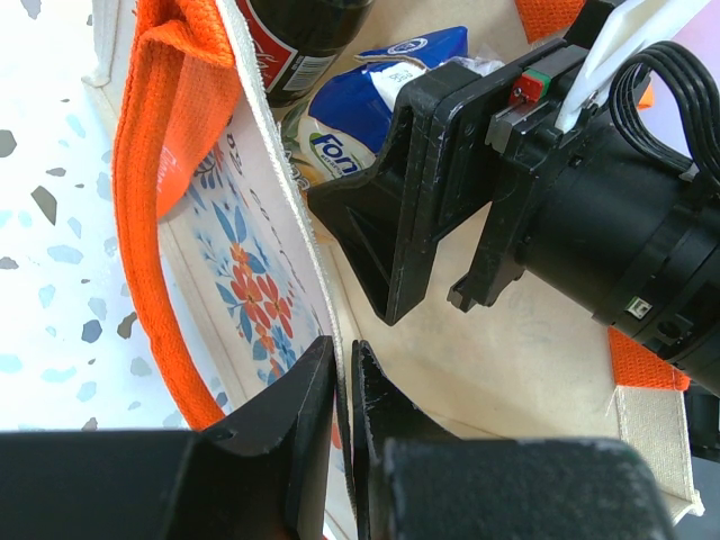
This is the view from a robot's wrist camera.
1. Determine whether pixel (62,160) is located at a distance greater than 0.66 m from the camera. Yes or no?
no
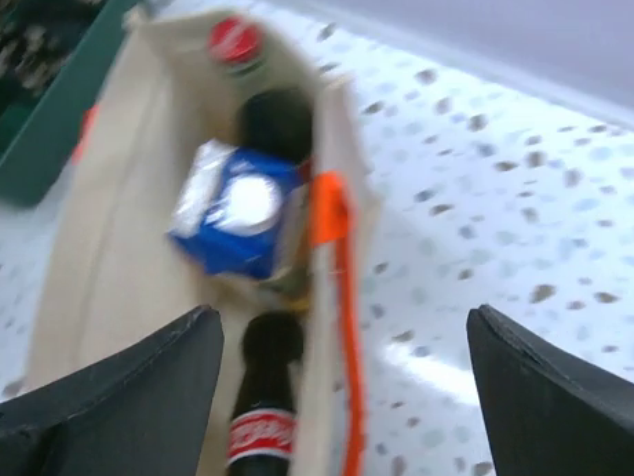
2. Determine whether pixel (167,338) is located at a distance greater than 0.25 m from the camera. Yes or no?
no
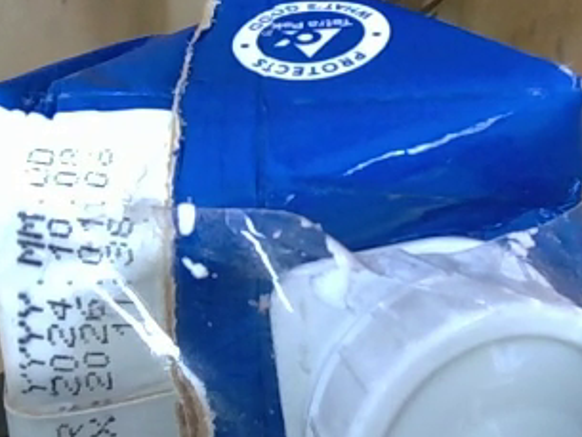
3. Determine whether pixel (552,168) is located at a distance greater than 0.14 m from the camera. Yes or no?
no
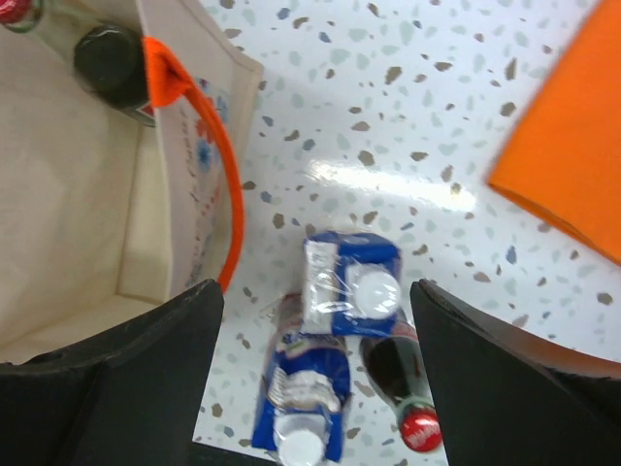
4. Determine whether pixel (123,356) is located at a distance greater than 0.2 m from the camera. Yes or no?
no
